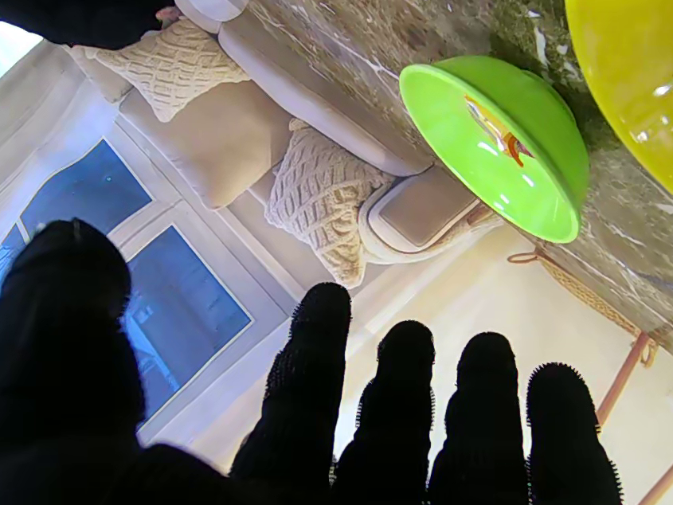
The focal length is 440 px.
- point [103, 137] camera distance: 0.779 metres
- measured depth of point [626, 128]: 0.136 metres
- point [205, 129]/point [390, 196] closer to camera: point [390, 196]
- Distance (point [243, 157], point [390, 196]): 0.245 metres
